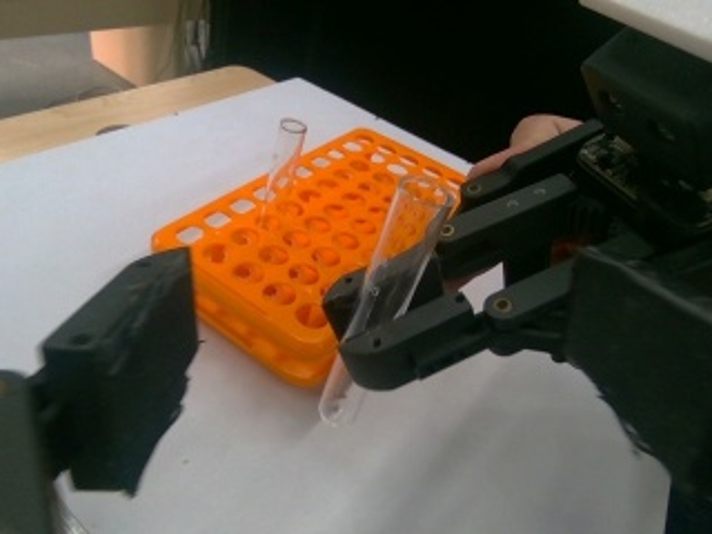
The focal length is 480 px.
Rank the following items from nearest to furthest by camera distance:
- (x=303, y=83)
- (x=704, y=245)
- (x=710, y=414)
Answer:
(x=710, y=414) → (x=704, y=245) → (x=303, y=83)

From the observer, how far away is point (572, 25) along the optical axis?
3.087 ft

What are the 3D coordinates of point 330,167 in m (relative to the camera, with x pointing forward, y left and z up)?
(0.371, 0.020, 0.076)

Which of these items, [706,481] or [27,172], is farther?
[27,172]

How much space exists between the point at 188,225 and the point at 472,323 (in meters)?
0.20

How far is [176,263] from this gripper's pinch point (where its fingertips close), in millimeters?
45

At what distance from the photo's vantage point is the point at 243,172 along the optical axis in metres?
0.42

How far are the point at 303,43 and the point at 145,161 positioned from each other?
1.12 m

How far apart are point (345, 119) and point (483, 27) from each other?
26.15 inches

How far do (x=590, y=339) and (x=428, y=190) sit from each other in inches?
2.07

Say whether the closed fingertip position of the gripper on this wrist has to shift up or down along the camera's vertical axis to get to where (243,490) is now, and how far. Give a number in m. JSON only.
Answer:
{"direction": "down", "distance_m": 0.099}

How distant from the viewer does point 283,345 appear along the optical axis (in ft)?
0.79

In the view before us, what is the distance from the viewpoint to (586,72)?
0.463 feet

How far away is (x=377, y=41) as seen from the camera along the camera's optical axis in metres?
1.22

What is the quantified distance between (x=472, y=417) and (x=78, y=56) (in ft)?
7.66

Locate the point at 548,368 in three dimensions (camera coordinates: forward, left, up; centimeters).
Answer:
(33.3, -12.9, -6.8)

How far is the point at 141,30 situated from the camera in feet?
5.64

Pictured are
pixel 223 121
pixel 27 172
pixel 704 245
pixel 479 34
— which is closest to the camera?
pixel 704 245

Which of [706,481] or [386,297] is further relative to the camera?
[386,297]

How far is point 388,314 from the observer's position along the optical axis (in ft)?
0.47

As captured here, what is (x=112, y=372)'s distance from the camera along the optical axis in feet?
0.22

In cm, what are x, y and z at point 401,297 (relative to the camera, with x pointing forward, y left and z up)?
(13.9, -1.3, -0.9)

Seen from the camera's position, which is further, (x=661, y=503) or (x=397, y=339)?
(x=661, y=503)

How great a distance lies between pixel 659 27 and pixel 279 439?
226 millimetres

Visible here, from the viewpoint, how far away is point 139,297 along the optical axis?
0.261 feet

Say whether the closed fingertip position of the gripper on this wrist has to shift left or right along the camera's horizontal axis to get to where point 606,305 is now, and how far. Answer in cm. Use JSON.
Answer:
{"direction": "right", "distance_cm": 4.0}

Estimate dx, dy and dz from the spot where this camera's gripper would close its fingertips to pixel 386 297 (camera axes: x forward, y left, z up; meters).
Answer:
(0.026, -0.004, -0.002)
